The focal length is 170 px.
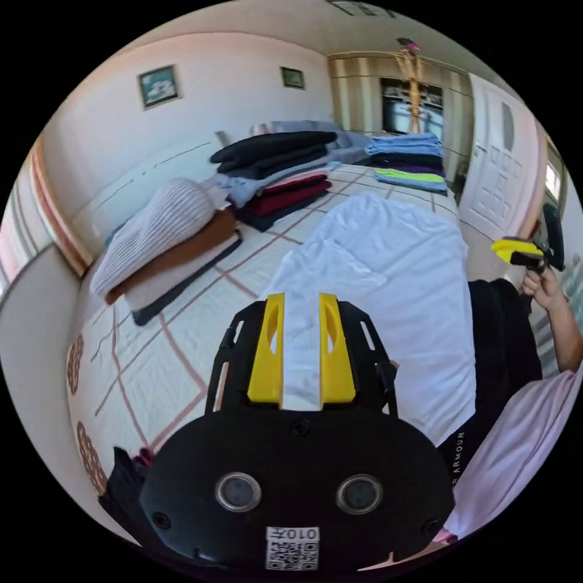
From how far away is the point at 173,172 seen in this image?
4.411 ft

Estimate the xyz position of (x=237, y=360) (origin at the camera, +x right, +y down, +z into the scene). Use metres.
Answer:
(-0.026, 0.030, 0.075)

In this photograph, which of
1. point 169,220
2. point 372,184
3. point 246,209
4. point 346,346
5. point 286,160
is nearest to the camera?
point 346,346

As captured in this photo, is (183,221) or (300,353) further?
(183,221)

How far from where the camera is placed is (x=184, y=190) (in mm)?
308

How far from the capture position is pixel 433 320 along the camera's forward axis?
261mm

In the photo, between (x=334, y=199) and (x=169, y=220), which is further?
(x=334, y=199)

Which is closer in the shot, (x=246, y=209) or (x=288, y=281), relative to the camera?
(x=288, y=281)

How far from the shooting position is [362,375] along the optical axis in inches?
2.66

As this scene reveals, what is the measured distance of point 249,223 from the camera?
57.2 cm

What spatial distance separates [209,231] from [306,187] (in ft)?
1.30

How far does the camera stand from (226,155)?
37.4cm

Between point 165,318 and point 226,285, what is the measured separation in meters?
0.20

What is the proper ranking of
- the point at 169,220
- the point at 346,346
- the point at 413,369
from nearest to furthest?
the point at 346,346 < the point at 413,369 < the point at 169,220

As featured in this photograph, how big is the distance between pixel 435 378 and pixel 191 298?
1.830 ft

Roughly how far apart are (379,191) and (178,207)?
815mm

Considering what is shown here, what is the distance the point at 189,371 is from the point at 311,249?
404 mm

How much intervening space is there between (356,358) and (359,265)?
340 mm

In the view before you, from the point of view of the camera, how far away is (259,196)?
18.98 inches

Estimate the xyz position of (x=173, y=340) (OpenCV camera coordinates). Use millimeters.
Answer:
(-281, 101, 335)

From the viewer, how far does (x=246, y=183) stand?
1.389 ft

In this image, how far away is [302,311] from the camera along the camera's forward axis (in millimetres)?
327

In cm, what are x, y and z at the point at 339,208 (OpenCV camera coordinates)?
(16.9, -32.4, 56.3)
